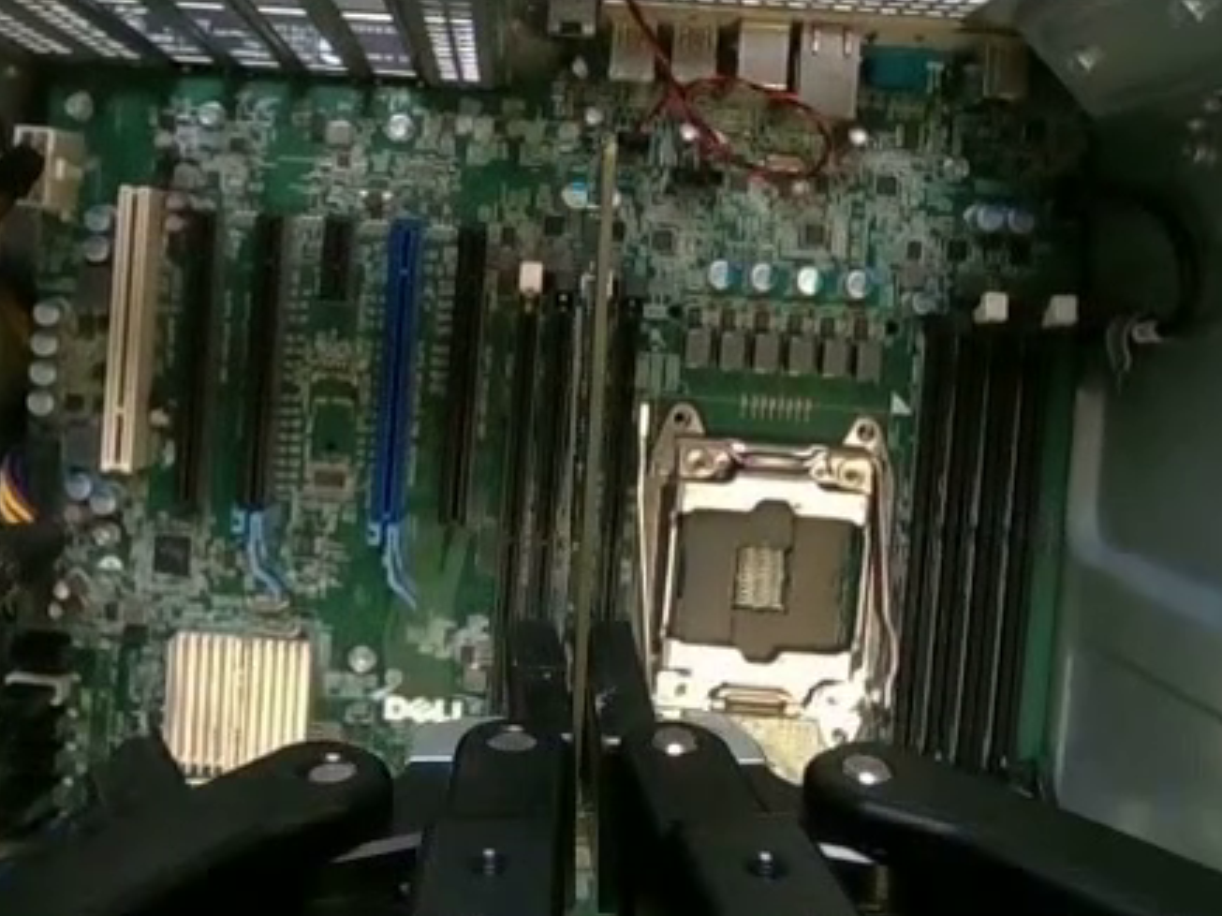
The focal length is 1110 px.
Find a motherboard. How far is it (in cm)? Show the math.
Position in the image: (375, 349)
Opposite edges: (28, 428), (918, 394)
Span in the image = √((918 − 28)² + (428 − 394)²) = 891 px
True span ≈ 27.5 cm
Distance = focal length × true span / span in the image = 1110 × 27.5 / 891 = 34.3 cm
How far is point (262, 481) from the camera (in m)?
0.333
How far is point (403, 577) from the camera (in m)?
0.342
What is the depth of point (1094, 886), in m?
0.083
